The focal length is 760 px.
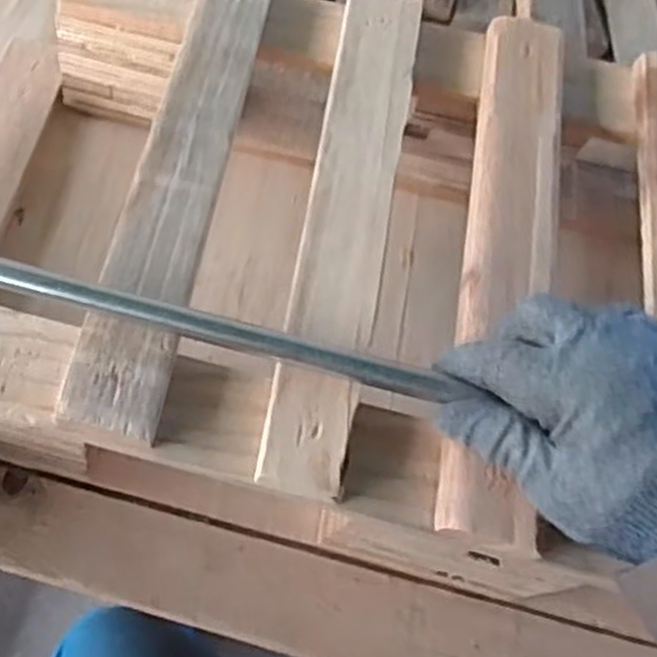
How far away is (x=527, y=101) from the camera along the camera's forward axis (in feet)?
1.70

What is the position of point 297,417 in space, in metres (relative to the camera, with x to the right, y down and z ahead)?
(-0.020, 0.044, 0.401)

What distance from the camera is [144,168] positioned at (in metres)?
0.44

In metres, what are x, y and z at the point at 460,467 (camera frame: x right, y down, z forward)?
(0.059, 0.067, 0.413)

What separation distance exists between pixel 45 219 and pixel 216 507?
25.3cm

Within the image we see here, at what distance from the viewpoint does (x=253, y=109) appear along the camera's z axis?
24.18 inches

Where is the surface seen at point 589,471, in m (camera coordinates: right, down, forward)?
(0.104, 0.058, 0.366)

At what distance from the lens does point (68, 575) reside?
45.1 cm

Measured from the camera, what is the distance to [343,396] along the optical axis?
1.342ft

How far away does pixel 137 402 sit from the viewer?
0.38 metres

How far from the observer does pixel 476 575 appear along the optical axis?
0.49m

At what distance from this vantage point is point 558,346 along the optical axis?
1.266ft

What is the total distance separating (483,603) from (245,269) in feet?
0.87

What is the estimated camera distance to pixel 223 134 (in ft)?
1.50

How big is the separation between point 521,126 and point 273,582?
0.32 metres

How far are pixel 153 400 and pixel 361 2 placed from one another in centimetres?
32.3
